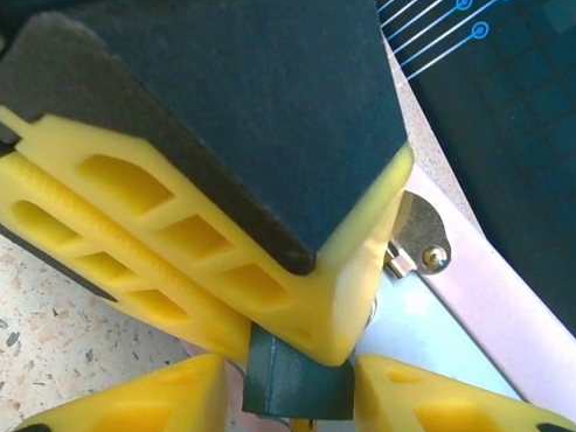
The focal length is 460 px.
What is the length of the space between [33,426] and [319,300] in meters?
0.045

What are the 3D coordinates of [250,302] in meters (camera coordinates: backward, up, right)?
(-0.066, -0.013, -0.005)

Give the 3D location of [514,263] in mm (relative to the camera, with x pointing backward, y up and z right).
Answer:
(-494, -51, 244)

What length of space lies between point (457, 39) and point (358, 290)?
50.4 centimetres

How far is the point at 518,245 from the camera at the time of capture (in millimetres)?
489

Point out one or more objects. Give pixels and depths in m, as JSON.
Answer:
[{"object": "padlock", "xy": [297, 378], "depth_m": 0.081}]

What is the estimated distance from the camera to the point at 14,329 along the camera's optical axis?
0.152m

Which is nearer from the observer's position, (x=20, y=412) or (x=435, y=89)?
(x=20, y=412)

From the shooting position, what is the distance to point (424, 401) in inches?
2.84

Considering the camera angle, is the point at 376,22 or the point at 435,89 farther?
the point at 435,89

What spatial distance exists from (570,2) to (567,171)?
6.28 inches

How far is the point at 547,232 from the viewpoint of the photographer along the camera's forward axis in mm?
469

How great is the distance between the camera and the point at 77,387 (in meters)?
0.158

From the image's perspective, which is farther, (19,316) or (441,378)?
(19,316)

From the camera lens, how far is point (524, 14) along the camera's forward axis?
0.454 meters

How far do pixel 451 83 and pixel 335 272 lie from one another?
1.666 feet

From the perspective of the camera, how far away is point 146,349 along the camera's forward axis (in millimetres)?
181

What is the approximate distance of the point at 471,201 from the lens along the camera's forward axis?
512mm
